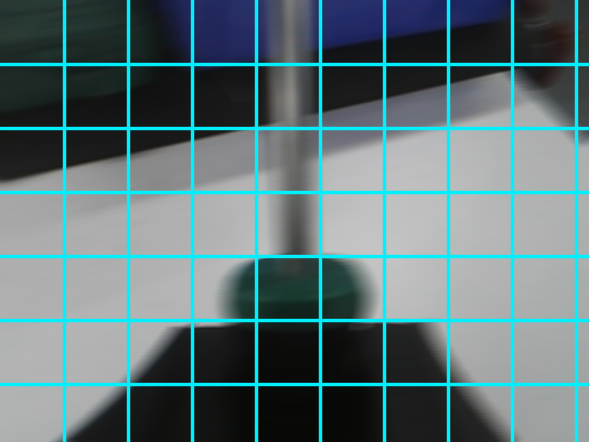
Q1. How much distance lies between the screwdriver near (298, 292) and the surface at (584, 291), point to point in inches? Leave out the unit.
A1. 21.8

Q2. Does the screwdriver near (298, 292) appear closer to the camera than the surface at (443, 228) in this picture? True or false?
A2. true

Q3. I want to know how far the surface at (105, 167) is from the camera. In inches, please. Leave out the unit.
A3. 23.3

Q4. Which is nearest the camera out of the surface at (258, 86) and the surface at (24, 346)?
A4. surface at (24, 346)

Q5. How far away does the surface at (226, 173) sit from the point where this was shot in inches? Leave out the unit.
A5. 24.0

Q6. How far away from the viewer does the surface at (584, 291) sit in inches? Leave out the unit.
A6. 22.8

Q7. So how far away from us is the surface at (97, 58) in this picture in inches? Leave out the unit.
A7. 22.0

